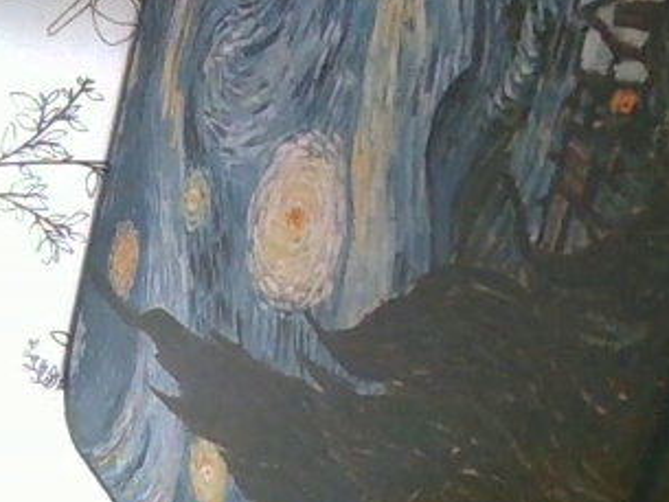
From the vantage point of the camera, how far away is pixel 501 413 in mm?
84

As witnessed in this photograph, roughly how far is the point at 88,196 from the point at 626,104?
0.123 meters

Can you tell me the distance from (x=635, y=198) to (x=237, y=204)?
0.069m

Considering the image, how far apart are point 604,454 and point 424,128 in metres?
0.041

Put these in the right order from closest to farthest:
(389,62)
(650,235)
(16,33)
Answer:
1. (650,235)
2. (389,62)
3. (16,33)

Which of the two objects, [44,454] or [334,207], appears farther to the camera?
[44,454]

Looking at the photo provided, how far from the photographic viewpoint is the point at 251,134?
0.415 ft

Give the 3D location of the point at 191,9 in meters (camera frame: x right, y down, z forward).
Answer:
(-0.023, -0.040, 0.146)

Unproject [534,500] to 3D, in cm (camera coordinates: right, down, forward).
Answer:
(1.9, 2.4, 8.0)

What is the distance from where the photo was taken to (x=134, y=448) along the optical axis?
15.4 centimetres

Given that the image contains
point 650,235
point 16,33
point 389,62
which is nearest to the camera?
point 650,235

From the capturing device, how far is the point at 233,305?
12.8 centimetres

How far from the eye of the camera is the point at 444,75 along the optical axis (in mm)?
93

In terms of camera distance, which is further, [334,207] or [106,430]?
[106,430]

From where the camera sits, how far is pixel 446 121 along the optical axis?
0.303 ft

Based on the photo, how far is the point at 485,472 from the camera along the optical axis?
8.6 cm

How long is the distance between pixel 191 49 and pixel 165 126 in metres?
0.014

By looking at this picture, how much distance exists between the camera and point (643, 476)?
7.1 cm

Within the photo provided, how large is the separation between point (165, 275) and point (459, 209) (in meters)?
0.070

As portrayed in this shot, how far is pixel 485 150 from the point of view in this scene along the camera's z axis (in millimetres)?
87

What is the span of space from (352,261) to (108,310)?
74 mm

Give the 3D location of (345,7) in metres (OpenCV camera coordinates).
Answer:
(0.002, -0.031, 0.109)
